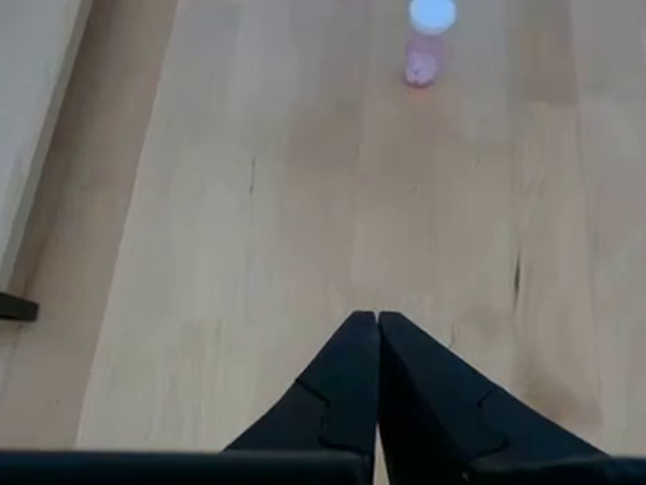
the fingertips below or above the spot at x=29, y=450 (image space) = above
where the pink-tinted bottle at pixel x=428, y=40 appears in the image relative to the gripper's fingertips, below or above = above
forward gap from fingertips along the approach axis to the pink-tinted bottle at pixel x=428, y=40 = 27.3 centimeters
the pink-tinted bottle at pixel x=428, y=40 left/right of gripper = right
